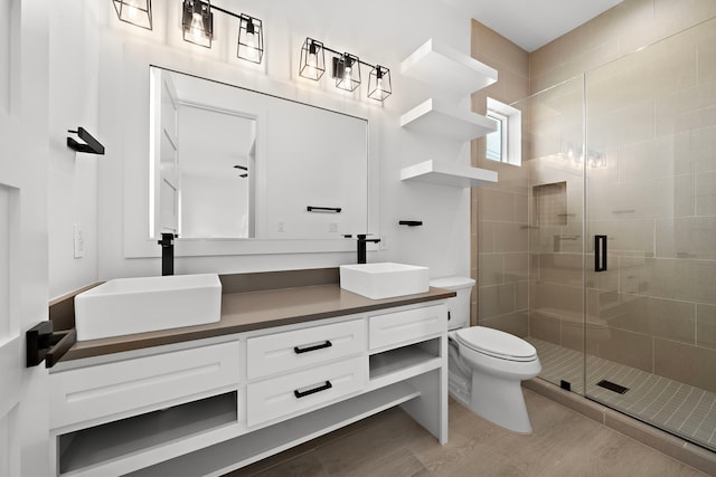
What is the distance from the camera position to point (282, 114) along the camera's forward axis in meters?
1.63

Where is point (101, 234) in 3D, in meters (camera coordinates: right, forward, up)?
(-1.07, 1.23, 0.02)

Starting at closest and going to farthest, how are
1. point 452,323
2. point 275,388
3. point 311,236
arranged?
1. point 275,388
2. point 311,236
3. point 452,323

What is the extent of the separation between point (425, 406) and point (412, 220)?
1.17m

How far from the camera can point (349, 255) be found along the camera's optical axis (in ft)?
6.07

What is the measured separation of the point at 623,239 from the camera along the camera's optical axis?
2.02 m

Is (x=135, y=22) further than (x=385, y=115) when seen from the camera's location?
No

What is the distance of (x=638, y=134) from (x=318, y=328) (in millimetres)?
2449

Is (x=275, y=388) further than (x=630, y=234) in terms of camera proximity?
No

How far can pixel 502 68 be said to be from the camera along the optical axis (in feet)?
8.73

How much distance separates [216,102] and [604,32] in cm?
304

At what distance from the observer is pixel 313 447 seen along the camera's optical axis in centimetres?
152

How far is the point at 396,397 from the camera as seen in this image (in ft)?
5.02

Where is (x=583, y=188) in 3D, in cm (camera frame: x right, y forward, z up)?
(165, 215, 37)

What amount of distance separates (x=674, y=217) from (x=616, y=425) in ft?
4.20

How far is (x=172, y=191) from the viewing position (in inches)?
54.2

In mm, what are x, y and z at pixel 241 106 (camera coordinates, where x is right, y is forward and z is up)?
(-605, 1521, 683)

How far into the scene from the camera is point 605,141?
2105mm

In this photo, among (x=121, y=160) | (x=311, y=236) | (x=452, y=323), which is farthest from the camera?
(x=452, y=323)

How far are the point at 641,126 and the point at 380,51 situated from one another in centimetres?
182

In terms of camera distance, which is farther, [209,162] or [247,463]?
[209,162]

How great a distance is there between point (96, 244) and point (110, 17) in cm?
96

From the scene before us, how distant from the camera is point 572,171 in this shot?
2.22 metres
